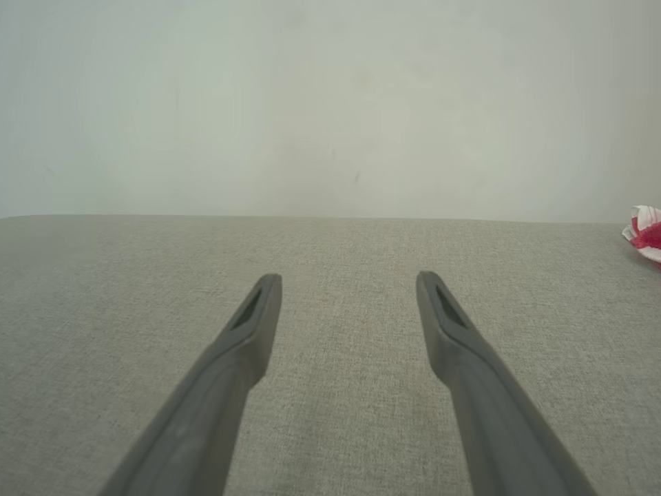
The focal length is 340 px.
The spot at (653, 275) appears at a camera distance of 0.225 m.
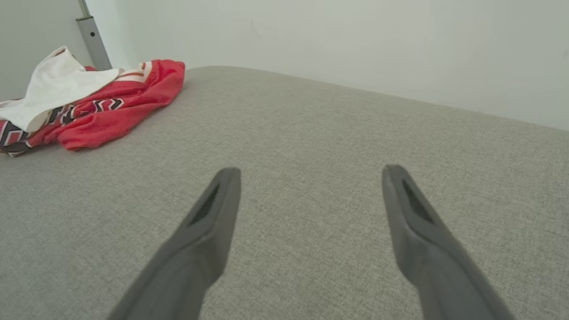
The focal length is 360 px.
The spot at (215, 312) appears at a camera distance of 0.193 m.
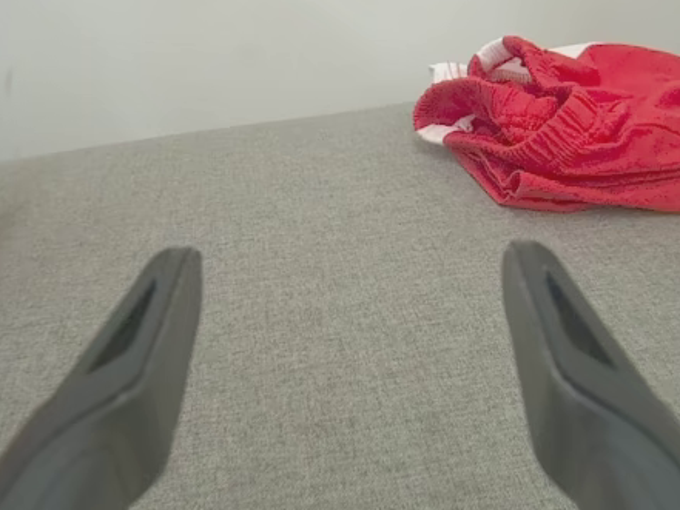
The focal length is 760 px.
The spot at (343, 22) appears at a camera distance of 0.603 m.
